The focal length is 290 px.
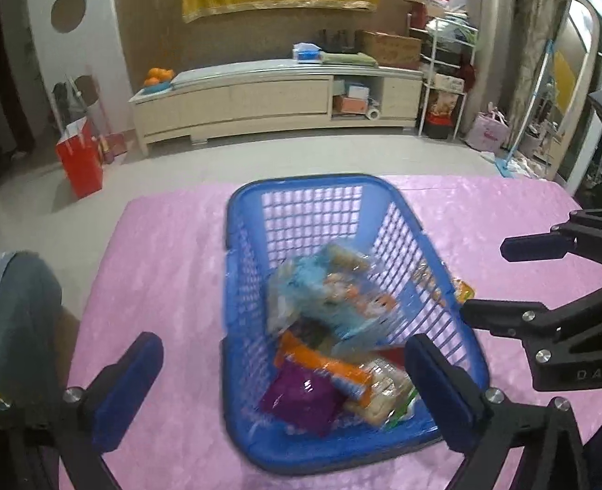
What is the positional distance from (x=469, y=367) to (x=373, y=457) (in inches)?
3.78

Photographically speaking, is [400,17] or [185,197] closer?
[185,197]

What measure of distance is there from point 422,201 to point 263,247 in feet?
1.026

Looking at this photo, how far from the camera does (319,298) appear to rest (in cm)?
25.2

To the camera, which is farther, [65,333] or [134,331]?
[65,333]

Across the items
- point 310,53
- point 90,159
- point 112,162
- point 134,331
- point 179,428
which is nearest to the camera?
point 179,428

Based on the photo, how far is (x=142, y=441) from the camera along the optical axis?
0.208m

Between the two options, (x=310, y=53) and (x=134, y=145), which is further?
(x=134, y=145)

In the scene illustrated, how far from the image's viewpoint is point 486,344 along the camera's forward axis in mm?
289

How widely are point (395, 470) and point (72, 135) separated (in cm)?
165.5

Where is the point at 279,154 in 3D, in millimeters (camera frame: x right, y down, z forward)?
(-105, -463, 1413)

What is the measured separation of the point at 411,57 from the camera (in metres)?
1.346

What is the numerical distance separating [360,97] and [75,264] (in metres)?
1.692

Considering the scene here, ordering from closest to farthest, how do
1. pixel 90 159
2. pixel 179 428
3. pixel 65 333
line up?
pixel 179 428 < pixel 65 333 < pixel 90 159

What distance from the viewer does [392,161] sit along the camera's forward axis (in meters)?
1.403

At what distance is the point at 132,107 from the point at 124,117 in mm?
440

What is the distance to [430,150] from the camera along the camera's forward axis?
1.524 metres

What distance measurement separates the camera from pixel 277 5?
119.8cm

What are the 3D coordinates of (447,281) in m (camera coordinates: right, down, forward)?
(0.120, 0.029, 0.209)

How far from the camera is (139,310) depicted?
0.320m

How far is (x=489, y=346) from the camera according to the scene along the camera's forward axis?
0.942ft

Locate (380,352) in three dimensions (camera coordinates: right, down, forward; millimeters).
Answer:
(79, 105, 258)

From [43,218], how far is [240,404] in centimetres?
173.7
